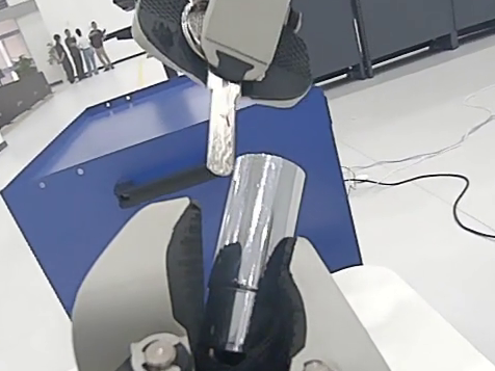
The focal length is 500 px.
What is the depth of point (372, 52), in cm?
407.5
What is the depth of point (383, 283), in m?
0.564
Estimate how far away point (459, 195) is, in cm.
199.4
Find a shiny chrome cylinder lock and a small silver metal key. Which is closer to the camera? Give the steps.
Shiny chrome cylinder lock: at (250, 215), depth ≈ 12.5 cm
Small silver metal key: at (219, 134), depth ≈ 14.5 cm
Depths: 12.5 < 14.5
Closer to the camera: shiny chrome cylinder lock
